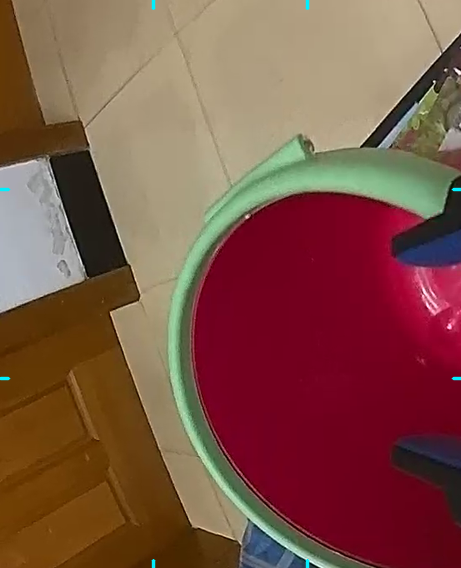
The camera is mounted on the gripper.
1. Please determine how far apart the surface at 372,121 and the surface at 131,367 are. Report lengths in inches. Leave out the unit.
42.8
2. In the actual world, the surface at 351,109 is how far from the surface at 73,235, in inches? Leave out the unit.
32.3
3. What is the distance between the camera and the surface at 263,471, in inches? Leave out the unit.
12.3
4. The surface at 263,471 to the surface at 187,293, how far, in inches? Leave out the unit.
5.1
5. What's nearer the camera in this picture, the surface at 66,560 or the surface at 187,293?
surface at 187,293
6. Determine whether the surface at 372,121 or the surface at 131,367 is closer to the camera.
surface at 372,121
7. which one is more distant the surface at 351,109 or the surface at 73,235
surface at 73,235
